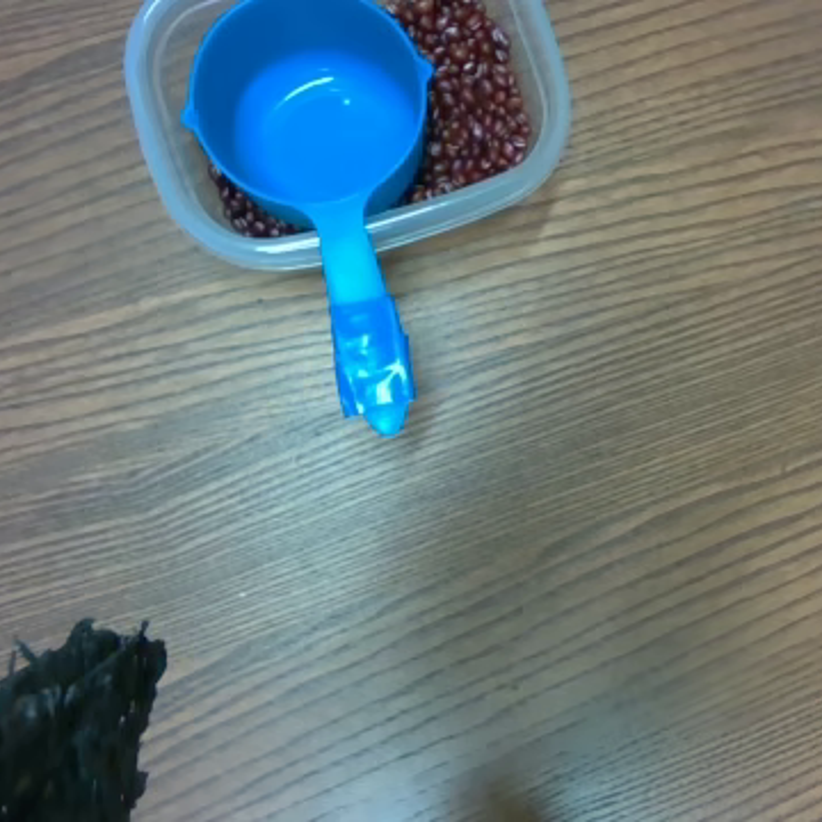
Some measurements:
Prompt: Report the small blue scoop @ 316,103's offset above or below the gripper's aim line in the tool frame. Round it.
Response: 0.06 m up.

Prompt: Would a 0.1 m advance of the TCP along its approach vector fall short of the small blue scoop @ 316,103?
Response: Yes.

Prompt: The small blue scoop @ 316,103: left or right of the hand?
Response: Left.

